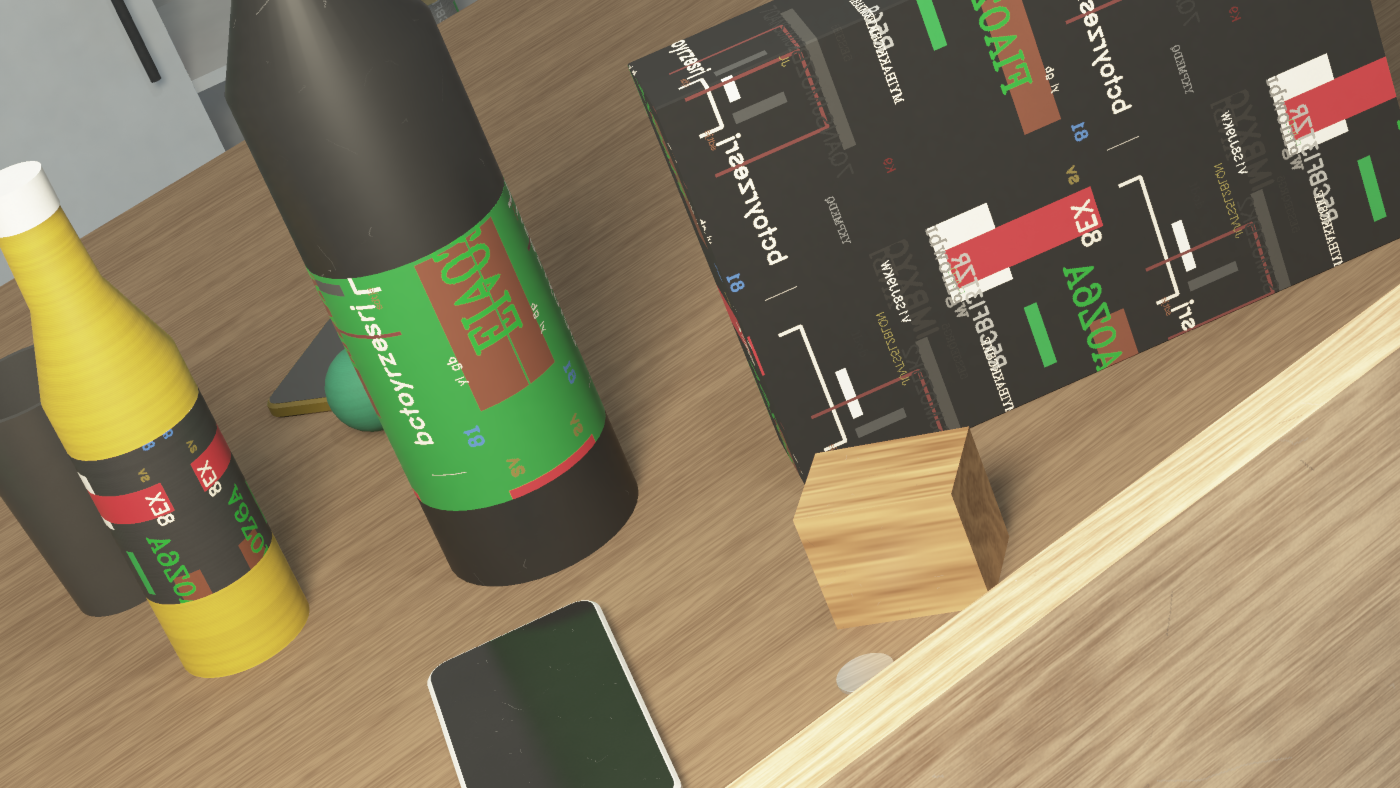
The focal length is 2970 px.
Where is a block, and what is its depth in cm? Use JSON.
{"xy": [901, 528], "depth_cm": 109.8}
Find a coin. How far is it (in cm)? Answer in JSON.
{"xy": [861, 671], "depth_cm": 109.9}
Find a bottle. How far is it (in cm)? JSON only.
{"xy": [147, 447], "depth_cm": 121.0}
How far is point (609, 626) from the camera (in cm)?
119.0
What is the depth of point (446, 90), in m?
1.163
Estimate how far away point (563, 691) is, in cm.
114.7
